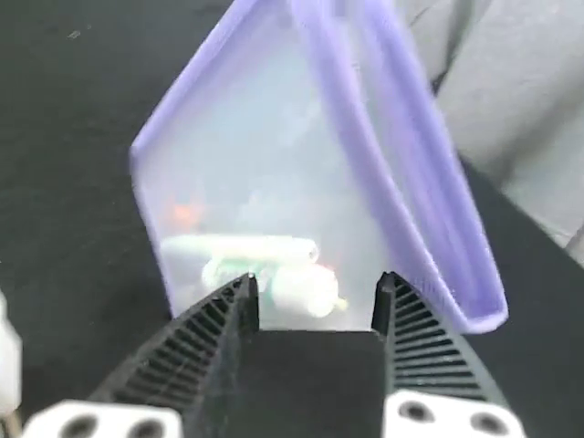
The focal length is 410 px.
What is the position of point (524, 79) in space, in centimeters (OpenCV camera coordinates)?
(33.6, -19.0, 58.5)

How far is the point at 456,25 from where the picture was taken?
0.606 meters

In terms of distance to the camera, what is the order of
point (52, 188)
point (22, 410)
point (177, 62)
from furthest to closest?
point (177, 62), point (52, 188), point (22, 410)

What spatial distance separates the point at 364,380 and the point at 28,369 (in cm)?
22.9

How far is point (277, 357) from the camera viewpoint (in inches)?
12.01

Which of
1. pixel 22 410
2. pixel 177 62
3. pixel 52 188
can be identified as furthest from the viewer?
pixel 177 62

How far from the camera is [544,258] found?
43.1cm

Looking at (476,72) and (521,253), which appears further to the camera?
(476,72)

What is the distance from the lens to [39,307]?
28.7 cm

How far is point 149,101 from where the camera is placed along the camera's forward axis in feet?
1.420

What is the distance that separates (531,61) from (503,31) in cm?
5.7

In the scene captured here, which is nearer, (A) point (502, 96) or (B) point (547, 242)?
(B) point (547, 242)

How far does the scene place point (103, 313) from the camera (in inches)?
11.62

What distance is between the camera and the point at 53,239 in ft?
1.047

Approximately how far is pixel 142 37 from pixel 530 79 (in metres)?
0.522

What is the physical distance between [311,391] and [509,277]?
0.774ft

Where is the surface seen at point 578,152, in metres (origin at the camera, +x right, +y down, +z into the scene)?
(0.424, -0.089, 0.602)

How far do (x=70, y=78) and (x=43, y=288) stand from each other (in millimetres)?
237

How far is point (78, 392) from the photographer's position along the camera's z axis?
0.861ft

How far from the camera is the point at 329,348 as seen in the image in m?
0.319

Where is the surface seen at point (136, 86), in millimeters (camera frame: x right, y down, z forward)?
(-160, -136, 442)

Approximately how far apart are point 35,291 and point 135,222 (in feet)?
0.287

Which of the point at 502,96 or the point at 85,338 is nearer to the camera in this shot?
the point at 85,338
